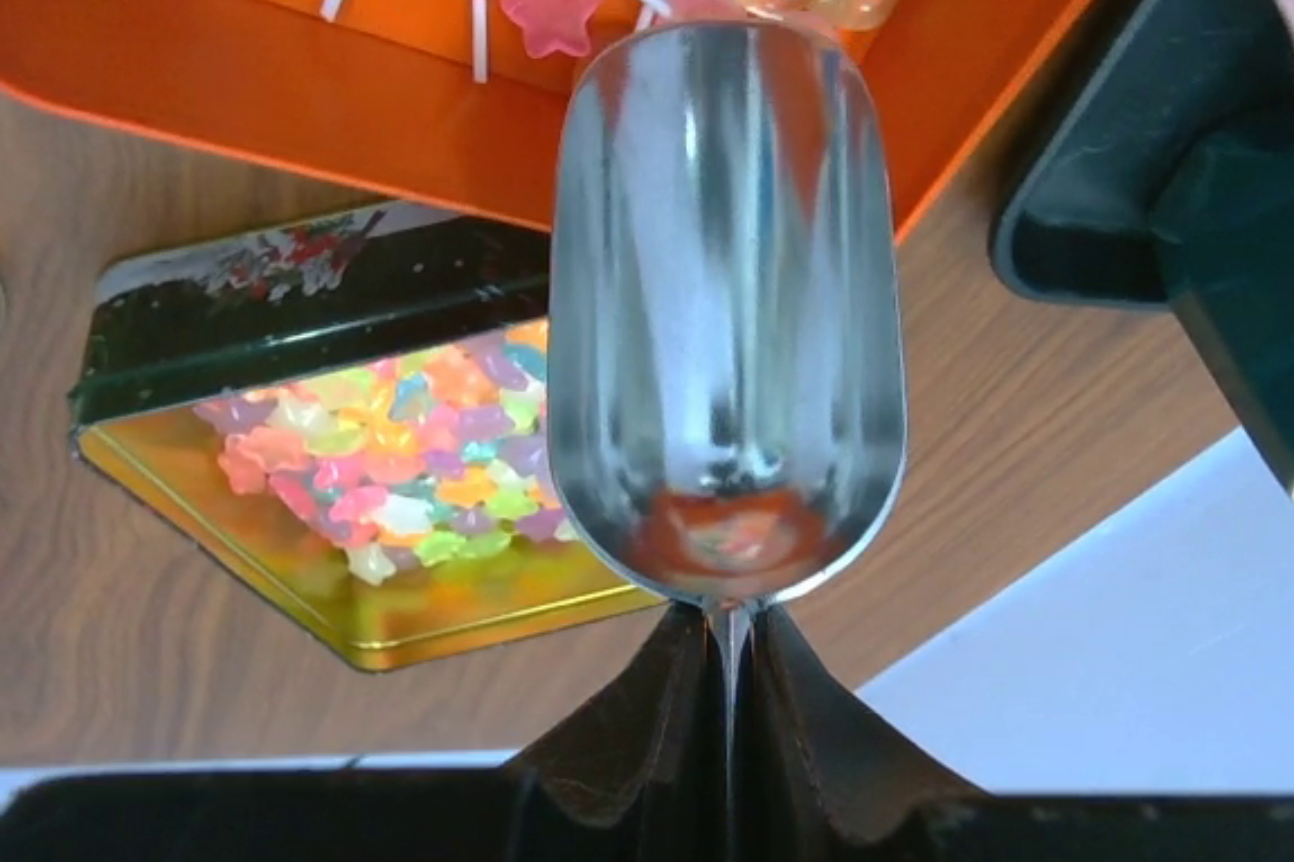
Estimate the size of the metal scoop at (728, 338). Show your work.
True size ≈ 7.7 cm
Edge pixels: (728, 23), (728, 608)
Apparent size = 608 - 23 = 585 px
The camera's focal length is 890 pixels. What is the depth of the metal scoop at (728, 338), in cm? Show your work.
Depth = focal length × true size / apparent size = 890 × 7.7 / 585 = 11.7 cm
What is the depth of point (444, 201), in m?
0.170
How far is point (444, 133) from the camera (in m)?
0.184
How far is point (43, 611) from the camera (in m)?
0.352
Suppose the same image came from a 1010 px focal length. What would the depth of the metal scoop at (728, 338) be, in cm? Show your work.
Depth = focal length × true size / apparent size = 1010 × 7.7 / 585 = 13.3 cm
